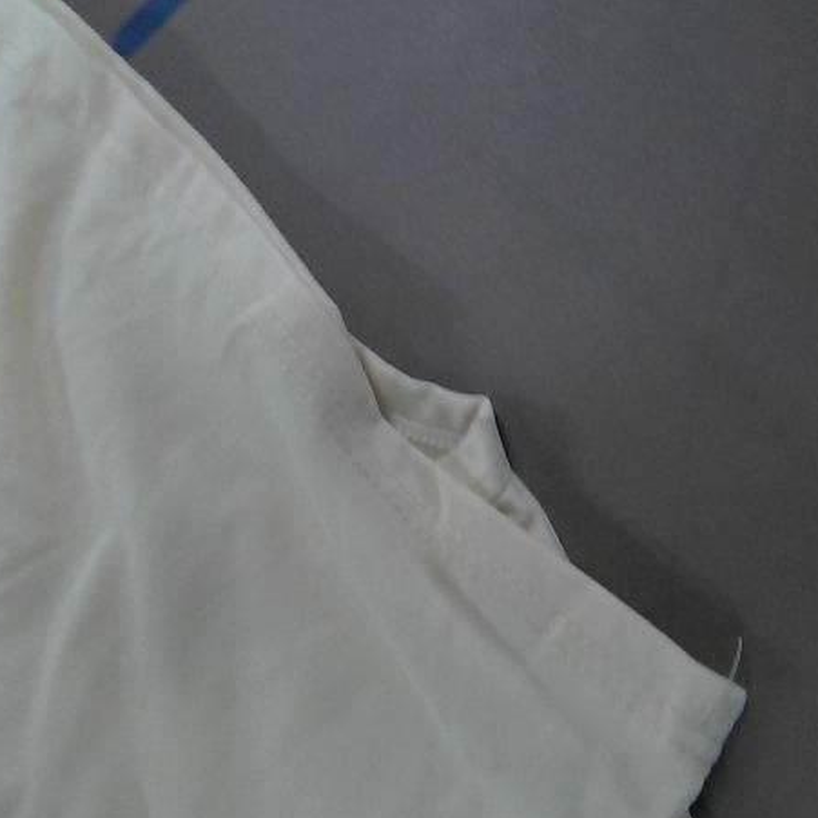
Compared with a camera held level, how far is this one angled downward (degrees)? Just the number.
72
